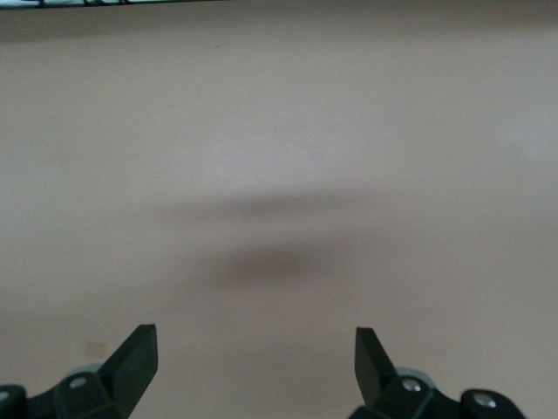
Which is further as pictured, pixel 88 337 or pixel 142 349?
pixel 88 337

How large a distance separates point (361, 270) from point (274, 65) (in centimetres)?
30.4

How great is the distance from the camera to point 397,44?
45.0cm

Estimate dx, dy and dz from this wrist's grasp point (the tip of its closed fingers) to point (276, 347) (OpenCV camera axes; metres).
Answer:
(0.004, 0.137, 0.319)

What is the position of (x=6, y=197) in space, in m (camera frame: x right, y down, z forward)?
(-0.370, -0.018, 0.450)

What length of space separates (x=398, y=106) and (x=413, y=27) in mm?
106

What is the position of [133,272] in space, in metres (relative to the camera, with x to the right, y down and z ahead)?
(-0.204, 0.086, 0.466)

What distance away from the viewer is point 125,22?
436 mm

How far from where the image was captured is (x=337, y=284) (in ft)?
1.563

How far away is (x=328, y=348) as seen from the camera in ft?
1.590

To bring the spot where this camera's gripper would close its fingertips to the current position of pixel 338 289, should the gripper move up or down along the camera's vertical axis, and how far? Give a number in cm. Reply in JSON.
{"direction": "down", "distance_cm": 5.1}

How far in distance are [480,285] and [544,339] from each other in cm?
12.9

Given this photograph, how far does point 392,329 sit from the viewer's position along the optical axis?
0.485 m

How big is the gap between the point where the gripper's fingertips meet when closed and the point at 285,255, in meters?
0.307

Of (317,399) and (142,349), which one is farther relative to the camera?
(317,399)

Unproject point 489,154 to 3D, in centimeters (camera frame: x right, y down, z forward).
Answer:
(29.1, -7.9, 46.7)

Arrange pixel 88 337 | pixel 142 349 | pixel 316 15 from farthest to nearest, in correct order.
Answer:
pixel 88 337, pixel 316 15, pixel 142 349

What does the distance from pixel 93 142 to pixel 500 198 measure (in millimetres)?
567

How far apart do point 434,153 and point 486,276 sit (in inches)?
7.66

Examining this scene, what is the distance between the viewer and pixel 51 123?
444mm

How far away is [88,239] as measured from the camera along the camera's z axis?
0.460 m

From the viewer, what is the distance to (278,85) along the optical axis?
0.449m

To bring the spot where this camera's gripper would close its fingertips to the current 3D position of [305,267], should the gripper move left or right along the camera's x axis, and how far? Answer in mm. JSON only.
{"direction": "right", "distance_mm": 45}

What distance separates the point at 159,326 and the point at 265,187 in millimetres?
247

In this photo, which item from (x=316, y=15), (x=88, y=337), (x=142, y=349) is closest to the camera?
(x=142, y=349)

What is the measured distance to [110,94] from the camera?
1.455ft
